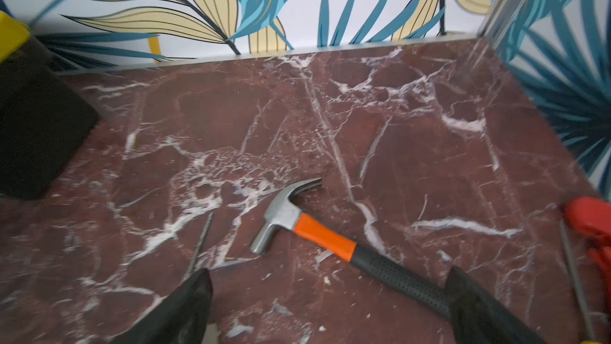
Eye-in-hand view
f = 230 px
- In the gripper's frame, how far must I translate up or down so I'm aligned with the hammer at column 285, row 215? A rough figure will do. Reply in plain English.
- Move 103 mm down.
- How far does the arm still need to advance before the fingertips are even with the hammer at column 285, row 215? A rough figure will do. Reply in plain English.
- Looks like 148 mm.
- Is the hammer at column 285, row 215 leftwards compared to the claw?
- yes
